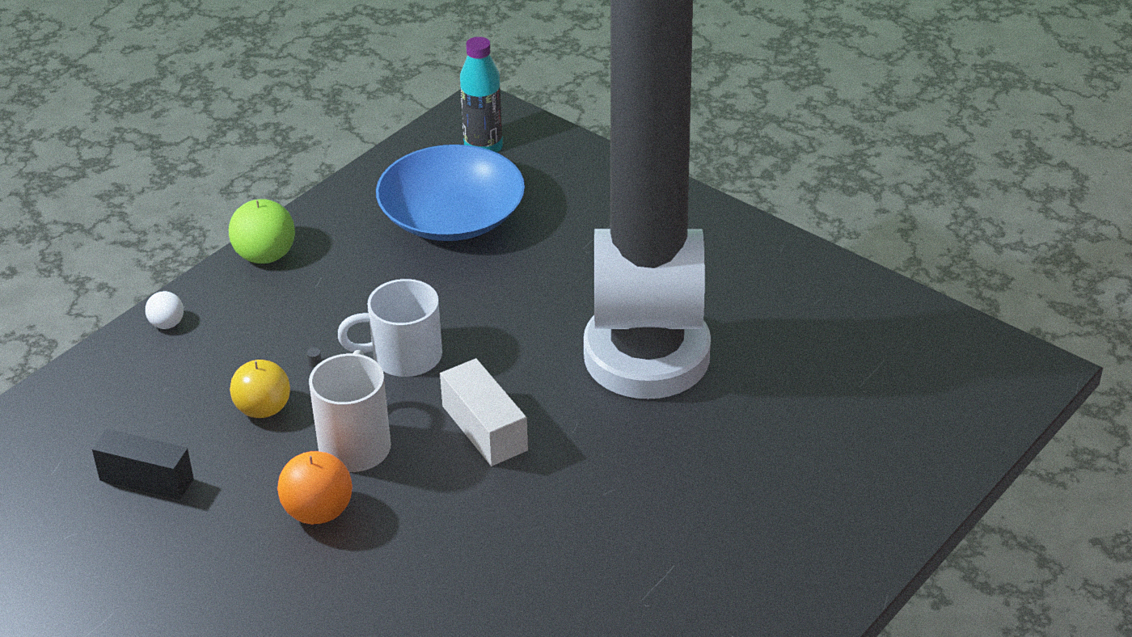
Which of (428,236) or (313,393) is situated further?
(428,236)

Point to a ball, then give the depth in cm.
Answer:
(164,310), 214.4 cm

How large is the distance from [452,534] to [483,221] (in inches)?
20.20

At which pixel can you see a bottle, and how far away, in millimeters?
[481,97], 2359 millimeters

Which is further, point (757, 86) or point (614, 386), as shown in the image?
point (757, 86)

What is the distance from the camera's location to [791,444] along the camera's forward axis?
2.017 meters

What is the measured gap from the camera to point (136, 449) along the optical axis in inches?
77.14

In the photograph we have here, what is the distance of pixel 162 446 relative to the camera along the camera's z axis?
6.435ft

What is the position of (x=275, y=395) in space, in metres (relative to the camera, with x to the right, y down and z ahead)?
(-0.312, 0.083, 2.027)

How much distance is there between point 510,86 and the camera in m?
3.767

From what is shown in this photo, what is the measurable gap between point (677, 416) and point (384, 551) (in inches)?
14.17

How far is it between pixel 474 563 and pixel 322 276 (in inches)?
19.51

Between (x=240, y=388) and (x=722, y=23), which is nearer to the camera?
(x=240, y=388)

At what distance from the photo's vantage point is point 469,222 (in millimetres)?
2308

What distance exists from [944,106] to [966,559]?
3.895 feet

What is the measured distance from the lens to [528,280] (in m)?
2.229

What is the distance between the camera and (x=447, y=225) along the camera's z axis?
7.562 ft

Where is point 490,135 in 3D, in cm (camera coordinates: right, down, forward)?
(-9.6, -23.3, 240.0)

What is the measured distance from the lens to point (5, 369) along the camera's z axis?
315.4cm
